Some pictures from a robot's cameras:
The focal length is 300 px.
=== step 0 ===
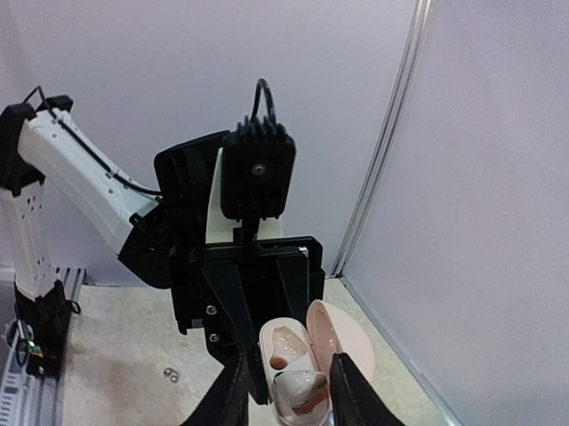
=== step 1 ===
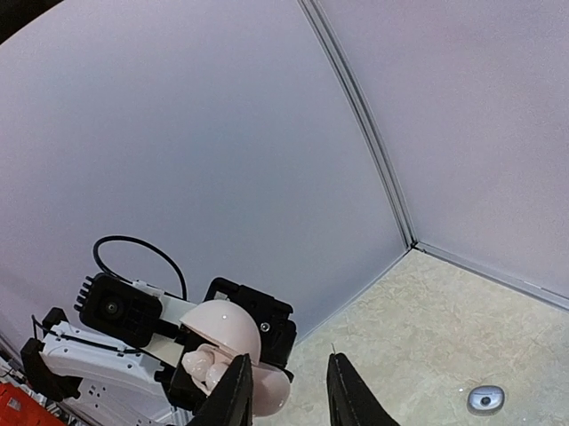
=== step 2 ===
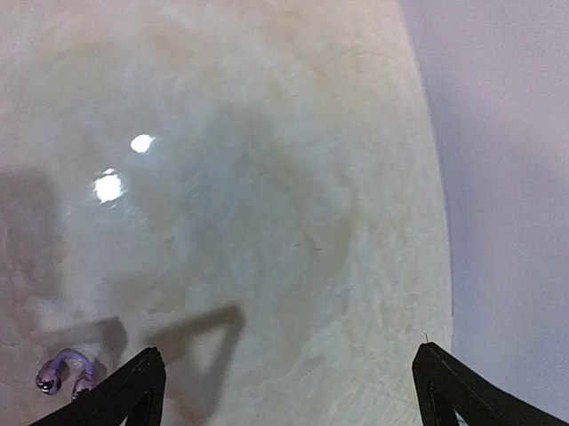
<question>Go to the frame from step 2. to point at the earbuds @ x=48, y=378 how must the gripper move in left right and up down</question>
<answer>left by 10.6 cm and down by 1.8 cm</answer>
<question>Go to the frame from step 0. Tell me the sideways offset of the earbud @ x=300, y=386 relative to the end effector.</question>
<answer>right by 0.4 cm</answer>
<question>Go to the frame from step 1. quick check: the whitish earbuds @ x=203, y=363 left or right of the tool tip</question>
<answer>left</answer>
